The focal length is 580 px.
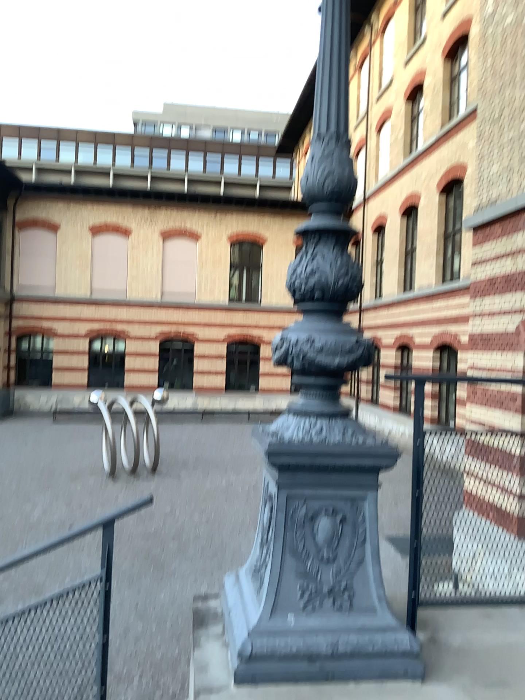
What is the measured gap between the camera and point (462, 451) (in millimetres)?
2268

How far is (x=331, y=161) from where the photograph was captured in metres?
2.15

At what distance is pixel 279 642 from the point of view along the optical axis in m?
1.87

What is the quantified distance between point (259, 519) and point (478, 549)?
2.85ft

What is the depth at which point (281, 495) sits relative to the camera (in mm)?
2041

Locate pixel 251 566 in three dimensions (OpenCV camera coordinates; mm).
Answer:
(-37, 830, 2156)

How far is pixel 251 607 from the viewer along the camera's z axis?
1.99 metres

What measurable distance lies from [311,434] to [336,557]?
0.44 metres

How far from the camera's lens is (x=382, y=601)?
7.44 feet

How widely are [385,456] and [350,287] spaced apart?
2.02 ft

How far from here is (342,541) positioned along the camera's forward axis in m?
2.01

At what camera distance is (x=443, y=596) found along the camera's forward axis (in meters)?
2.28

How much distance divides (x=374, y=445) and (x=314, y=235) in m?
0.79

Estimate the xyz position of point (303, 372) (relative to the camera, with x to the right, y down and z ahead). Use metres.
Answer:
(0.15, 0.11, 2.07)

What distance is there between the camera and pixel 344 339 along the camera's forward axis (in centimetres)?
202

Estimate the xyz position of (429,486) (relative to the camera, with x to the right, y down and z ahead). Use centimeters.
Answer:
(65, 56, 225)
